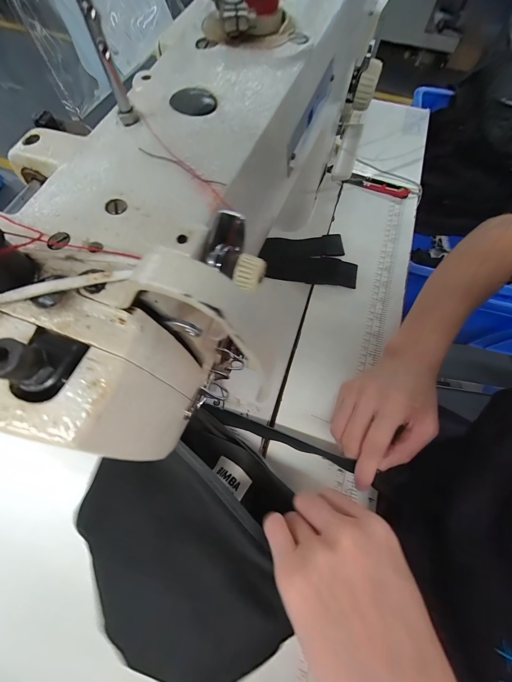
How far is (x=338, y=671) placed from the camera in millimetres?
114

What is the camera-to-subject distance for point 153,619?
0.158 m

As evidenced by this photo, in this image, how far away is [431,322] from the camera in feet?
0.912

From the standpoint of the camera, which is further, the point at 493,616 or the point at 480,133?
the point at 480,133

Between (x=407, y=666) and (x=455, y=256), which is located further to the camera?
(x=455, y=256)

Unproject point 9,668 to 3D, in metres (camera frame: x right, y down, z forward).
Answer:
(-0.202, 0.269, 0.219)

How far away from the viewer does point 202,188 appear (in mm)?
104

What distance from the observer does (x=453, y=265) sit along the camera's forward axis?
313 millimetres

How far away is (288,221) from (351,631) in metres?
0.376

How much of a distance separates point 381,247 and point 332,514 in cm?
33.5

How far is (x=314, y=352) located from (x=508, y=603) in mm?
241

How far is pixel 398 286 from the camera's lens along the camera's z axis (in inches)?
13.59

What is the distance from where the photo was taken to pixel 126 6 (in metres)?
0.391

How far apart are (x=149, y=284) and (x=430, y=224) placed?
0.830 meters

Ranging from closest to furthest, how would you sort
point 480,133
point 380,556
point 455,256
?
point 380,556, point 455,256, point 480,133

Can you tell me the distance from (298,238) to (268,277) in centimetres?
8.6

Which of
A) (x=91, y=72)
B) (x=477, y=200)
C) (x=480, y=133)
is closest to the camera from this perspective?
(x=91, y=72)

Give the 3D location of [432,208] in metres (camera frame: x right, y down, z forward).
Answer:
(0.437, -0.329, 0.663)

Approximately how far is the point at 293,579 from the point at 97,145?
0.739ft

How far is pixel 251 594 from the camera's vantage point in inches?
6.54

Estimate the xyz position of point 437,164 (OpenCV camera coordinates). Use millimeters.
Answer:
(399, -389, 590)

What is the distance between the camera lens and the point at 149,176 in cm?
10.2
